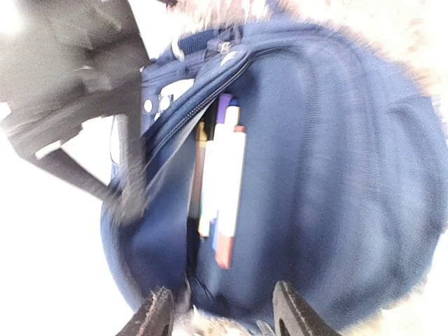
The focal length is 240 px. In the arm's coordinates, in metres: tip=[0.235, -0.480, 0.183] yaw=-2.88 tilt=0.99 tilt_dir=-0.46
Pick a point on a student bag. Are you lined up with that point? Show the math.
Student bag: pixel (336, 175)
Spot straight below the gripper: (315, 261)
Error right in the image ≈ 0.016 m
Error up in the image ≈ 0.057 m
Image right, in the arm's axes = (cos(yaw), sin(yaw)) = (cos(-2.88), sin(-2.88)) = (-0.966, -0.259)
Image up, in the arm's axes = (-sin(yaw), cos(yaw)) = (0.259, -0.966)
Move = error right × image right + error up × image up = 0.016 × (-0.966, -0.259) + 0.057 × (0.259, -0.966) = (-0.001, -0.059) m
New position = tip + move = (0.235, -0.480) + (-0.001, -0.059) = (0.234, -0.539) m
Length of the move = √((-0.001)² + (-0.059)²) = 0.059 m
Lined up (within 0.02 m)? 0.059 ≥ 0.02, so no
